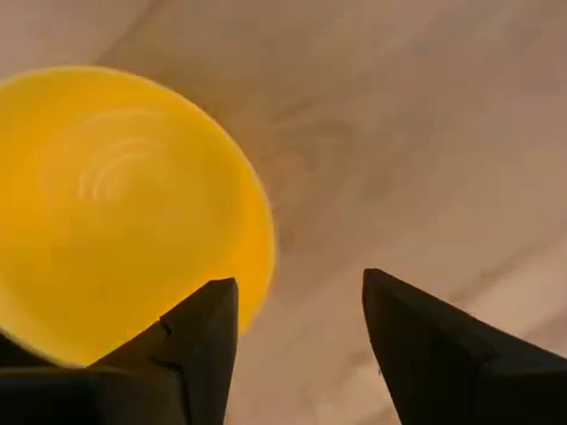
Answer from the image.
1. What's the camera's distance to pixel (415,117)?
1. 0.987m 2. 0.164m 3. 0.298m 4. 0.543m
2
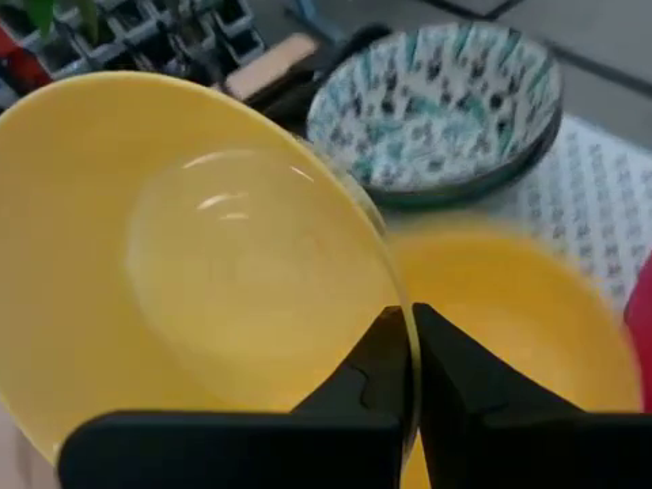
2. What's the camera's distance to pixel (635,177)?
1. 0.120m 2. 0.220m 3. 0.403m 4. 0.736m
2
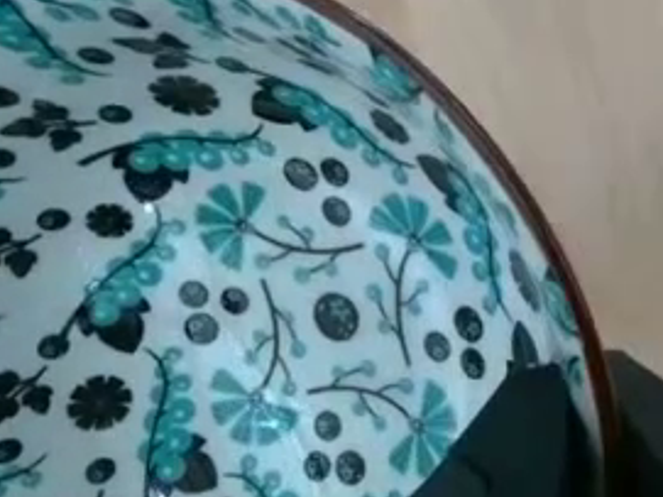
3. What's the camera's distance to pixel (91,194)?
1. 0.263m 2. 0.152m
2
